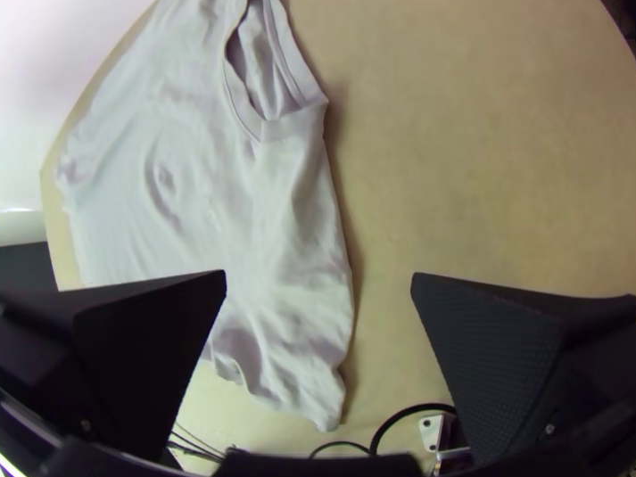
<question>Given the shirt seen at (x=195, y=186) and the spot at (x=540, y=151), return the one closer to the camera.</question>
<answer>The spot at (x=540, y=151), by the look of it.</answer>
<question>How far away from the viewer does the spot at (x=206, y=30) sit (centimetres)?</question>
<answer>That's 29.5 centimetres.</answer>
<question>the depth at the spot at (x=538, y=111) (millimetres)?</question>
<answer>176 millimetres.</answer>
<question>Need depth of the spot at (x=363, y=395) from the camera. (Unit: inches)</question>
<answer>Roughly 10.9 inches.</answer>
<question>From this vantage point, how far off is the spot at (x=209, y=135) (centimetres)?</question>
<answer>Its depth is about 30.8 centimetres.</answer>
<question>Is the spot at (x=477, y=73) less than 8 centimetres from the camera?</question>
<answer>no</answer>
